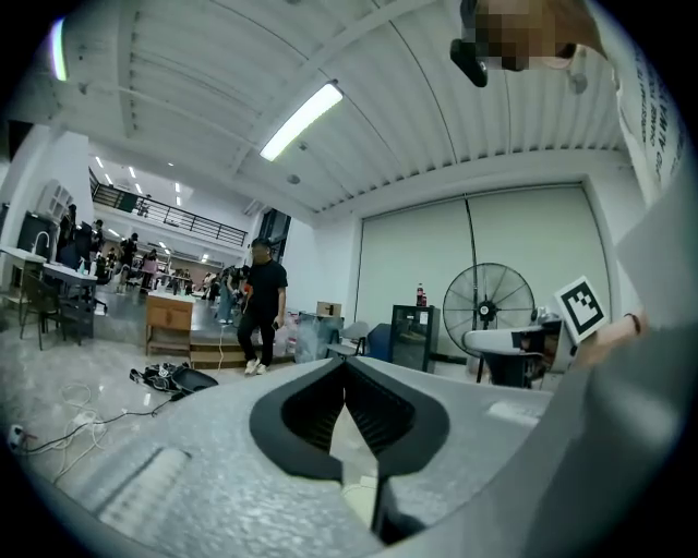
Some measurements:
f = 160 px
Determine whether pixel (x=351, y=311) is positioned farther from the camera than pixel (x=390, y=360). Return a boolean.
true
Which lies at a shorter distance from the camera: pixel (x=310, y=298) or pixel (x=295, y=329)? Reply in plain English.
Pixel (x=295, y=329).
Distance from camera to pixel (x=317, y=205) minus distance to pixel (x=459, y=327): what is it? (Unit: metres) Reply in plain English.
By about 2.00 m.
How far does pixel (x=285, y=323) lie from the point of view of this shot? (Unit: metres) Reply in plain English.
Looks like 2.60 m.
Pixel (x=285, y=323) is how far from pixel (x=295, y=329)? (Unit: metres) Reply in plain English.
Close to 0.20 m.
